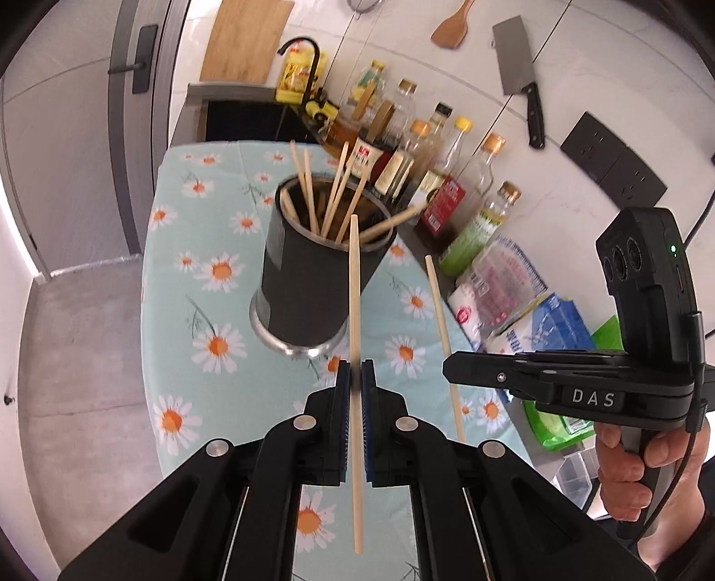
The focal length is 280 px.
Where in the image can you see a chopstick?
(355, 276)

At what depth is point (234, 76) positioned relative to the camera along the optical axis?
711mm

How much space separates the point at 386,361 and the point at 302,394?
0.115 metres

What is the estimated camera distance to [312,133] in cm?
70.6

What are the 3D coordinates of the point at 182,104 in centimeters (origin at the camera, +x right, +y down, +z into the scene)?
(-64.8, -69.7, 71.5)

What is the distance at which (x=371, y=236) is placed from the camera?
0.236 meters

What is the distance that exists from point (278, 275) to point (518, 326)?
0.341 meters

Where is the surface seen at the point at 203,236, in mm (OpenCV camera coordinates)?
(-221, -79, 353)

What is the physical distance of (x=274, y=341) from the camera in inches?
11.67

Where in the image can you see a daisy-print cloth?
(211, 367)

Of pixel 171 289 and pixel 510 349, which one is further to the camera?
pixel 510 349

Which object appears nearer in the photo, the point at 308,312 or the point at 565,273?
the point at 308,312

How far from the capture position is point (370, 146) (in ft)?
1.740

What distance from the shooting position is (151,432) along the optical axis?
2.565 ft

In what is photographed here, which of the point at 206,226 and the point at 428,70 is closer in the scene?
the point at 206,226

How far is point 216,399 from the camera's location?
0.239m

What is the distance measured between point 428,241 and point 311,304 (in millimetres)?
352

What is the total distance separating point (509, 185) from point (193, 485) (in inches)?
18.86

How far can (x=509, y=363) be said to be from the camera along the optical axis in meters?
0.132
